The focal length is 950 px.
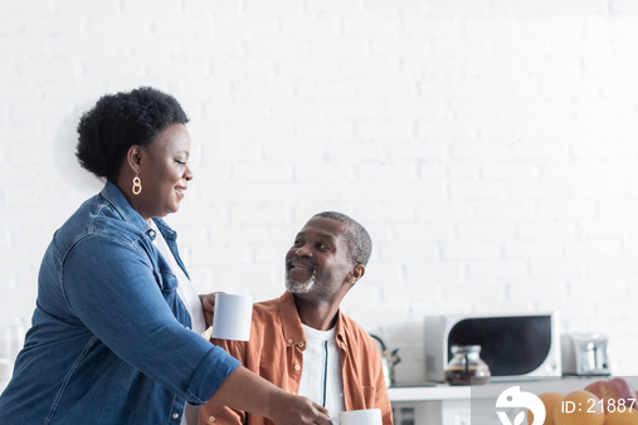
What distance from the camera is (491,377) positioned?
3.61 m

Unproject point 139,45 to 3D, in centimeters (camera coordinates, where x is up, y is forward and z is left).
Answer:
(66, 376, 71)

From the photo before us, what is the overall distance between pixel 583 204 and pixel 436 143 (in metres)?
0.70

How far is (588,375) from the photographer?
3831mm

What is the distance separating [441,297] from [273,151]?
914 mm

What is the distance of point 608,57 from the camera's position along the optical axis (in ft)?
14.0

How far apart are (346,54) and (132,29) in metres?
0.88

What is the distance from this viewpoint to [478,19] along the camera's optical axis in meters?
4.16

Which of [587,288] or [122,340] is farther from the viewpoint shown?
[587,288]

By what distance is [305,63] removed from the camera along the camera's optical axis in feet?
12.9

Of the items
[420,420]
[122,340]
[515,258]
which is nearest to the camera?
[122,340]

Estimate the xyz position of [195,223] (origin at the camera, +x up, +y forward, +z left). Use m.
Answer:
(-0.04, 3.72, 0.48)

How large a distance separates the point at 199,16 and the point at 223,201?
0.76m

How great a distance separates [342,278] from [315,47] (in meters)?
1.83

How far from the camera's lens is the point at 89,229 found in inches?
60.7

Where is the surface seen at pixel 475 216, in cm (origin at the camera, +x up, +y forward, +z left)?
(-2, 403, -65)

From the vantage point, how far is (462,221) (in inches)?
158

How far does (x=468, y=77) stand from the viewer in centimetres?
410

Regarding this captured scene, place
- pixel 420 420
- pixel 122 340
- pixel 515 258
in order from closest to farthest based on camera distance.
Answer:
pixel 122 340 → pixel 420 420 → pixel 515 258

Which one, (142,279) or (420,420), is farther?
(420,420)

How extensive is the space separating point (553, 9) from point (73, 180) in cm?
220

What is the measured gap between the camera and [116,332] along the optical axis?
147 cm

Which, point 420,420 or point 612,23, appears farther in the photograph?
point 612,23
